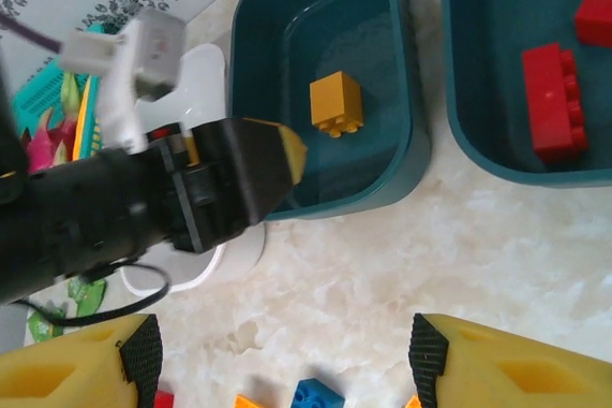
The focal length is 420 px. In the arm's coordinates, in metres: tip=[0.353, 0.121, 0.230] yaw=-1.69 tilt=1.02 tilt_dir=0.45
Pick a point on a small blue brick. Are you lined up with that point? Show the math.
Small blue brick: pixel (316, 406)
Spot straight below the gripper: (526, 330)
Offset right in the image ~ -0.142 m
Offset up in the image ~ -0.051 m
Image right, in the arm's axes = (cos(yaw), sin(yaw)) = (cos(-1.69), sin(-1.69)) = (-0.119, -0.993)
Image up, in the arm's axes = (-sin(yaw), cos(yaw)) = (0.993, -0.119)
Move = offset right * image right + offset up * image up = -0.142 * (-0.119, -0.993) + (-0.051) * (0.993, -0.119) = (-0.034, 0.147) m
Target = tip + move = (0.353, 0.121) + (-0.034, 0.147) = (0.319, 0.268) m
Distance to move = sqrt((-0.034)**2 + 0.147**2) = 0.151 m
Lined up (within 0.02 m)? 0.151 >= 0.02, so no
